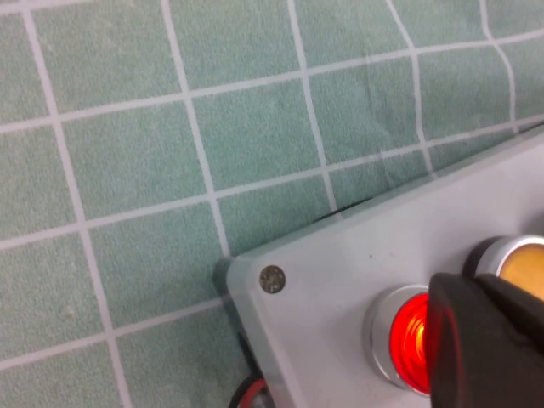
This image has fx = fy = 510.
how far apart the lit button at (407,341) and the box at (331,281)
I need it in mm. No need to be exact.
Answer: 22
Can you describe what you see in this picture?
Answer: A grey box with a glowing red button and a yellow-orange button sits on a green cloth with a white grid pattern, with a dark gripper part at the lower right.
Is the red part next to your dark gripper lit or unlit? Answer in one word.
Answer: Lit
Depth-wise, which is further back, the box at (331,281) or the spot at (39,232)?
Answer: spot at (39,232)
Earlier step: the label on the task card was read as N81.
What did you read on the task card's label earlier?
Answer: The task card's label read N81.
Are the camera and the lit button at (407,341) more than 50 millimetres apart?
Answer: yep
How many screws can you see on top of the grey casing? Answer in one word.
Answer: One
Measure the straight-line distance from the spot at (445,72) to the spot at (200,95). I need it in mm. No need to be exact.
Answer: 102
